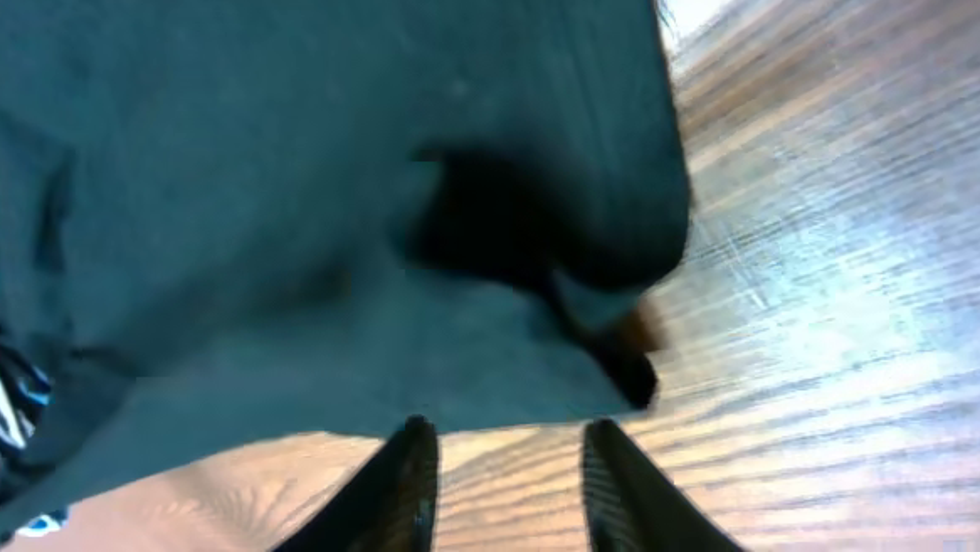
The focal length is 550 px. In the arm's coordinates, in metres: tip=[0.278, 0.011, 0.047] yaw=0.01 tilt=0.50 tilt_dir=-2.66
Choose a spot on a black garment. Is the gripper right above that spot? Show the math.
Black garment: pixel (249, 103)
Going straight down, the gripper lands at: (605, 272)
Offset right in the image: about -0.109 m
Offset up in the image: about 0.023 m
Image right, in the arm's axes = (cos(yaw), sin(yaw)) = (cos(0.01), sin(0.01)) = (1.000, 0.010)
Image up, in the arm's axes = (-sin(yaw), cos(yaw)) = (-0.010, 1.000)
Move = offset right * image right + offset up * image up = -0.109 * (1.000, 0.010) + 0.023 * (-0.010, 1.000) = (-0.109, 0.022) m
New position = tip + move = (0.278, 0.011) + (-0.109, 0.022) = (0.169, 0.033) m
Distance to move = sqrt((-0.109)^2 + 0.022^2) = 0.111 m
Lined up (within 0.02 m)? 0.111 >= 0.02, so no
